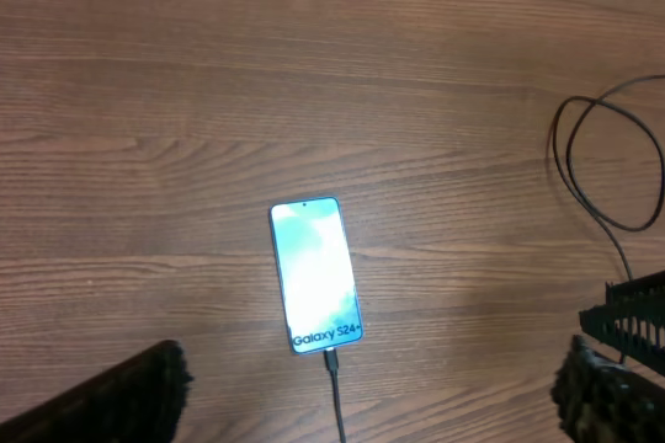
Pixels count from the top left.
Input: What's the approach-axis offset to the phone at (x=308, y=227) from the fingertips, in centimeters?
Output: 31.3 cm
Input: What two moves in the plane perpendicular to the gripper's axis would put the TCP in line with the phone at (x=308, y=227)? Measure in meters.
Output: Left by 0.076 m, down by 0.122 m
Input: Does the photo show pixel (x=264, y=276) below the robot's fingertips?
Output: No
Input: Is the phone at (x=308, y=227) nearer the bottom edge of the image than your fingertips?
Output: No
